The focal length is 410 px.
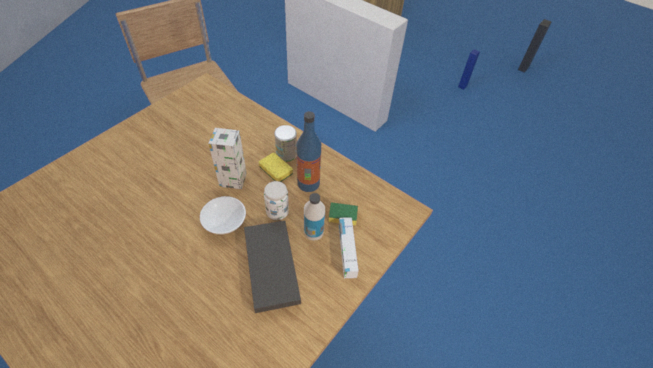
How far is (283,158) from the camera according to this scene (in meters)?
1.41

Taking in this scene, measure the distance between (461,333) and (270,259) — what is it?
47.66 inches

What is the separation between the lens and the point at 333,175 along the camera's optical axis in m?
1.40

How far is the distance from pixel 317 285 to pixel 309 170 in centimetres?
34.7

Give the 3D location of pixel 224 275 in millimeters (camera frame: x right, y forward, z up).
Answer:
(-288, 1147, -257)

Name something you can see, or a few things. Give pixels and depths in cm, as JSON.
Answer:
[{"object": "bowl", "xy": [222, 215], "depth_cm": 127.1}, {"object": "box", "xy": [271, 267], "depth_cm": 113.4}, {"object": "sponge", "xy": [275, 167], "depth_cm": 137.3}]

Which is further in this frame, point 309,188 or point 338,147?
point 338,147

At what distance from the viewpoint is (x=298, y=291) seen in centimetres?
109.3

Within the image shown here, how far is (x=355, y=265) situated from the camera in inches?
44.73

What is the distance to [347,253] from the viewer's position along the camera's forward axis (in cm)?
115.8

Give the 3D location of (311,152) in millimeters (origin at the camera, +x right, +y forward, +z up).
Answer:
(-44, 1202, 93)

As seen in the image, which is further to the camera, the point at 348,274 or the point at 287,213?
the point at 287,213

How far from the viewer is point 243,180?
1344 mm

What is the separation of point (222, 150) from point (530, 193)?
2.00 meters

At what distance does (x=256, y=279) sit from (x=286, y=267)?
89 millimetres

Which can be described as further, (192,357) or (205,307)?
(205,307)

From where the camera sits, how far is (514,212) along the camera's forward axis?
7.805 ft

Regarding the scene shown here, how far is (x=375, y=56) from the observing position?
2370mm
